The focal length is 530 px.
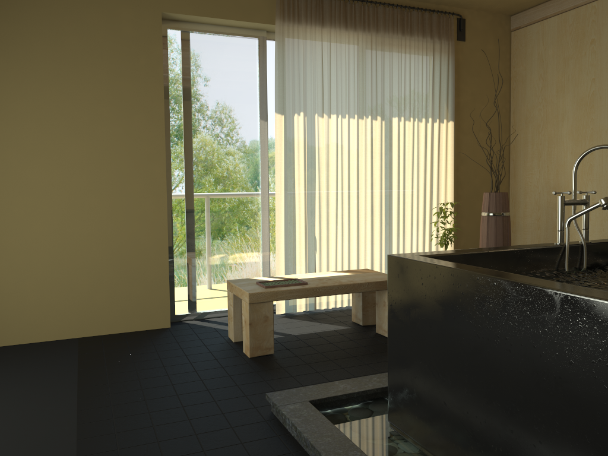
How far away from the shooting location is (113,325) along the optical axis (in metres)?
3.78

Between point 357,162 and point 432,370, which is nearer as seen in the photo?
point 432,370

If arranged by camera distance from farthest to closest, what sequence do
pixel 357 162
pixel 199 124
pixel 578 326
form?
pixel 357 162
pixel 199 124
pixel 578 326

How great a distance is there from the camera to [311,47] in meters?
4.24

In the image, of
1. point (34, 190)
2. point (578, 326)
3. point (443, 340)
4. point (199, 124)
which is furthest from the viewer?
point (199, 124)

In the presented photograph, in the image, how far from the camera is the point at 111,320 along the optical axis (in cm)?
378

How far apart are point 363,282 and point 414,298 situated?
1.49 meters

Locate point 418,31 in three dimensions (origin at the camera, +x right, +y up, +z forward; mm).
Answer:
(1008, 1656, 4618)

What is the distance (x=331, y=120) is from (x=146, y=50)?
1.52 metres

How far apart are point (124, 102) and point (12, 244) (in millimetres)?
1224

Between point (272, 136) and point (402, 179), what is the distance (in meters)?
1.21

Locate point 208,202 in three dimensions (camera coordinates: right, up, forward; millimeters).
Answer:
(-757, 141, 4180)

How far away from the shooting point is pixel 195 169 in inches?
163

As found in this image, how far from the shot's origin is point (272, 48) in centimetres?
435

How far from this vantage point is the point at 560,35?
14.9ft

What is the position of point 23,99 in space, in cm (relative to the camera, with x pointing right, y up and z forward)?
(-186, 80, 349)

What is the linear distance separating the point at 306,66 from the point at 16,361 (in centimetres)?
292

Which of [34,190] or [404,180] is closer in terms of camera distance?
[34,190]

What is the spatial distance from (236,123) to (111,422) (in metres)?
2.55

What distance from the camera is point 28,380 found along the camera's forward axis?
2.88 m

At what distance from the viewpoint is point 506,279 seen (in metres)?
1.56

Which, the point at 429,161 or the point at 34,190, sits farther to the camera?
the point at 429,161

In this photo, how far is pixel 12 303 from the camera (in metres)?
3.53
